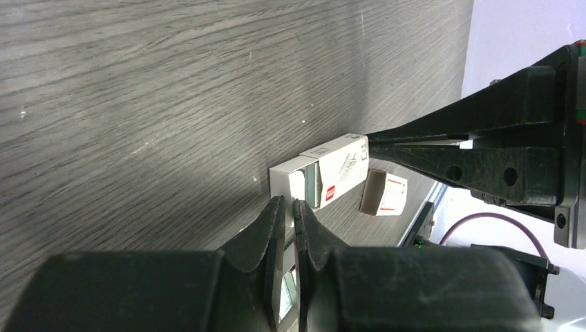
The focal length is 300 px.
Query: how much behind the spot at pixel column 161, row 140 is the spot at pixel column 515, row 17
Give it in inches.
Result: 14 inches
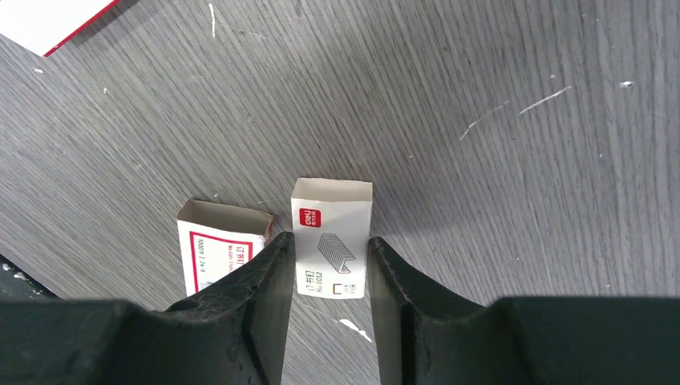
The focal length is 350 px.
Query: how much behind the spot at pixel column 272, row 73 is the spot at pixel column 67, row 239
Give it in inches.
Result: 2 inches
